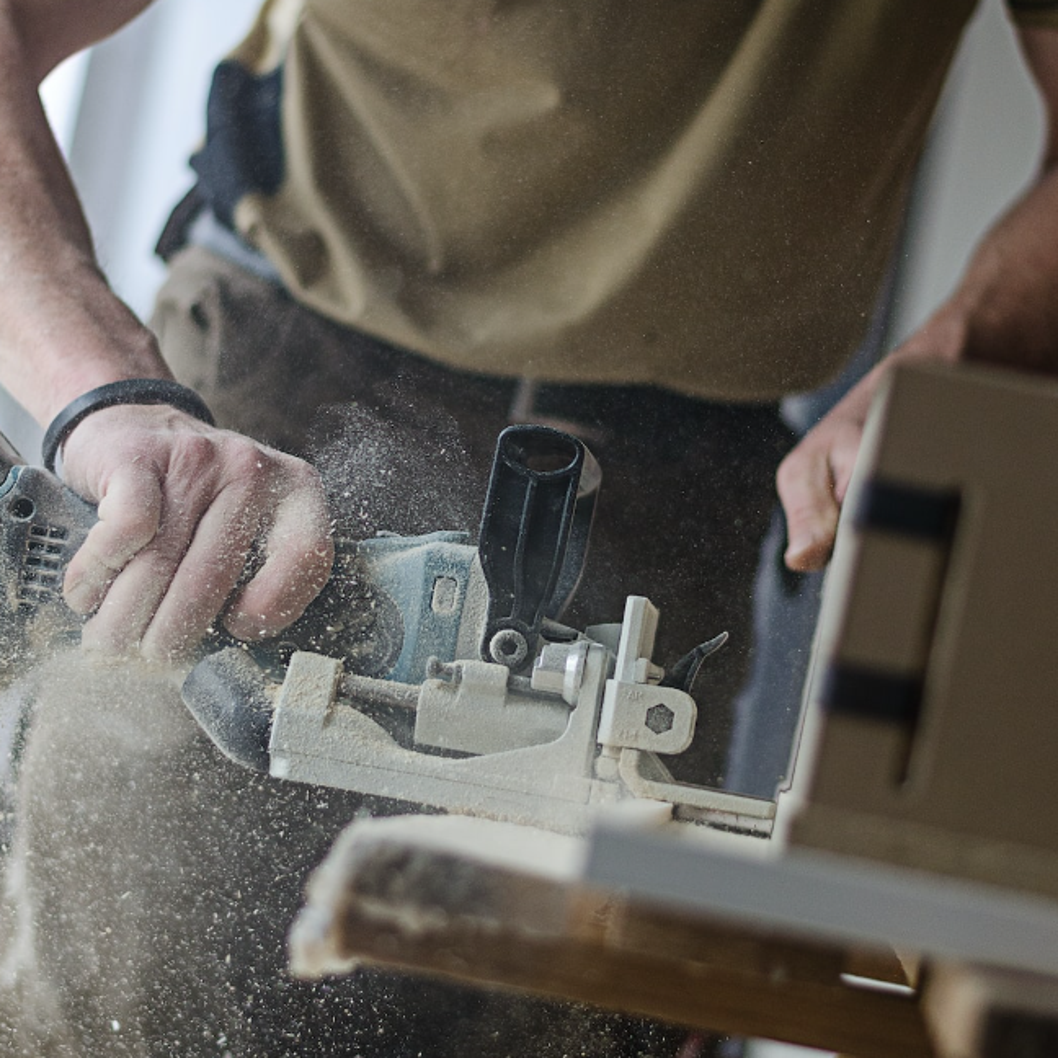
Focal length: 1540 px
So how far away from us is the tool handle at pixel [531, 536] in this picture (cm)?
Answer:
59.0 centimeters
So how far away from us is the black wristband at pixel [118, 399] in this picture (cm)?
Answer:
62.4 centimeters
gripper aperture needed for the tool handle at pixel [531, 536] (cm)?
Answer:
4.1 centimeters
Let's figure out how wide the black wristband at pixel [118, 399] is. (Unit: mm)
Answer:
9 millimeters
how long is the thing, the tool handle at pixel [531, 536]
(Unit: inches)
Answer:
3.7 inches
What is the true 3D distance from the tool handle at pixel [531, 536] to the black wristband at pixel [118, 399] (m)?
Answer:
0.180 meters
